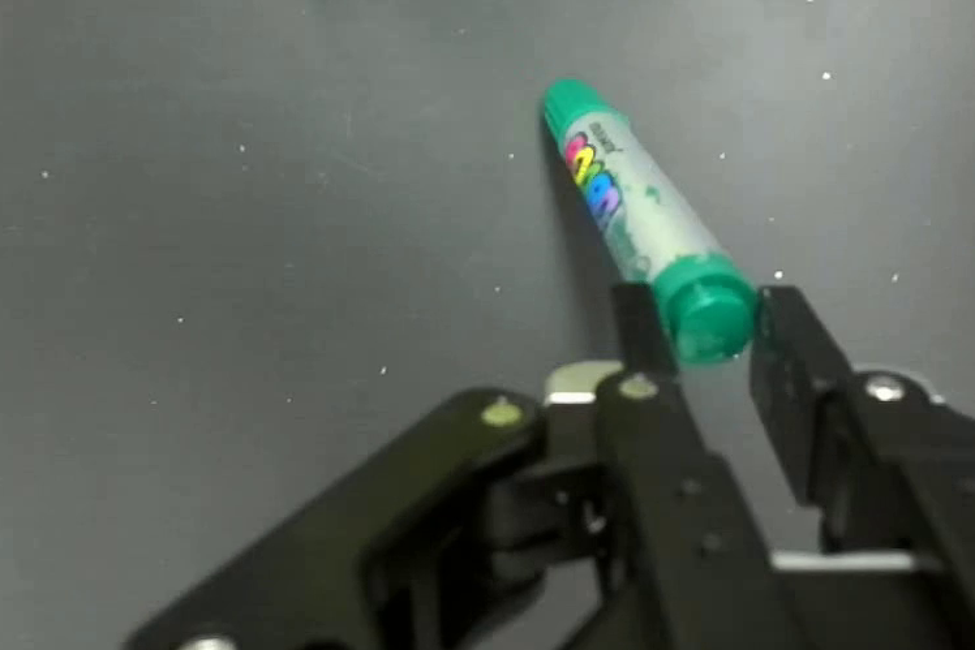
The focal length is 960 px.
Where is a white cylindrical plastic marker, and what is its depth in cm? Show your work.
Position in the image: (648, 205)
Edge pixels: (605, 245), (682, 195)
Size in pixels = √((682 − 605)² + (245 − 195)²) = 92 px
Real size ≈ 1.9 cm
Distance from the camera = focal length × real size ÷ size in pixels = 960 × 1.9 ÷ 92 = 19.8 cm
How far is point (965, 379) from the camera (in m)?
0.258
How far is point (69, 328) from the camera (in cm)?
29.6
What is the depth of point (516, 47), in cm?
27.9
